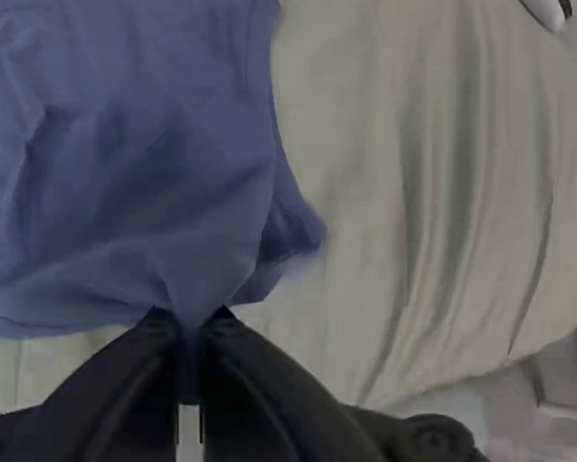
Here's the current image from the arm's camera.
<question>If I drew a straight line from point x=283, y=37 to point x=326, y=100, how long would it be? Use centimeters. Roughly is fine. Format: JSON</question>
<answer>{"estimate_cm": 7}</answer>
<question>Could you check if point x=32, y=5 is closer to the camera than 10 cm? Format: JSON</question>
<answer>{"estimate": false}</answer>
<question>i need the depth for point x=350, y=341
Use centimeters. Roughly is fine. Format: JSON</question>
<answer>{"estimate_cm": 19}</answer>
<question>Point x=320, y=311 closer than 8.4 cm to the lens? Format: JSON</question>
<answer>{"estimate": false}</answer>
